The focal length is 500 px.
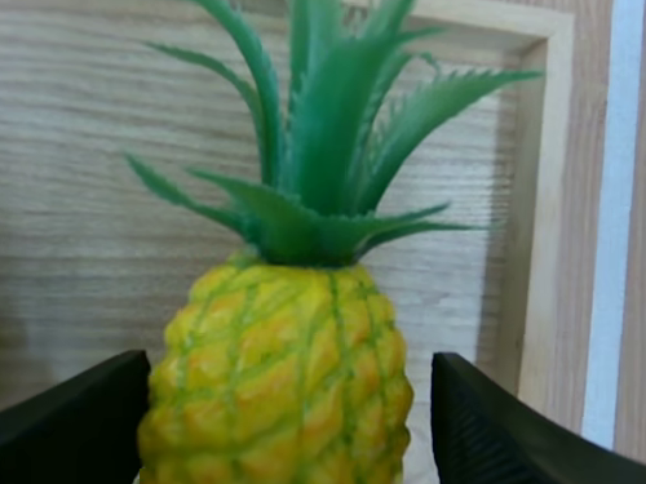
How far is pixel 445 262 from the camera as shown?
149 mm

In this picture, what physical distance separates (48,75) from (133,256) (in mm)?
53

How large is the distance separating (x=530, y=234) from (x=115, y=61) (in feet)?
0.407

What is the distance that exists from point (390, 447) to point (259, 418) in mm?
28

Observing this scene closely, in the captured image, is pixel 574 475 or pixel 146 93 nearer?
pixel 574 475

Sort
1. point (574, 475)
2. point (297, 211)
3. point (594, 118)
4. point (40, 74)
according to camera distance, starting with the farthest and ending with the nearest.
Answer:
1. point (594, 118)
2. point (40, 74)
3. point (297, 211)
4. point (574, 475)

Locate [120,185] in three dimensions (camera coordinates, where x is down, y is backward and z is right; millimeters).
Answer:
(-16, -139, -55)

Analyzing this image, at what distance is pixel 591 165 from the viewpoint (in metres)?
0.163

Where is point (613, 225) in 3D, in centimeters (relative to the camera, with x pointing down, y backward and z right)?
(-0.6, -16.5, 9.9)

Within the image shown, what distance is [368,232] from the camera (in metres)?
0.094

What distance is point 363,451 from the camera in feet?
0.303

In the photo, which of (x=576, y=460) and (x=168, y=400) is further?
(x=168, y=400)

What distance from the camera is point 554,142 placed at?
13.6 cm

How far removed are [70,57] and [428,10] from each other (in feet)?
0.317

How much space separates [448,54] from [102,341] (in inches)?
5.04

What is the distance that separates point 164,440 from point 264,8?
109 millimetres

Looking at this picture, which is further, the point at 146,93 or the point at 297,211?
the point at 146,93

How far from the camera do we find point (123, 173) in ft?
0.455

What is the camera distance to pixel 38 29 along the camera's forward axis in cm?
13.5

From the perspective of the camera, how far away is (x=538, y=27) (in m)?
0.134

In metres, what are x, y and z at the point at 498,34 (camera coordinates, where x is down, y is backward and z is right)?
(-0.058, -0.136, 0.049)

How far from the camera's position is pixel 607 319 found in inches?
6.51

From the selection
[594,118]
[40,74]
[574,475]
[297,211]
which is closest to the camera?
[574,475]
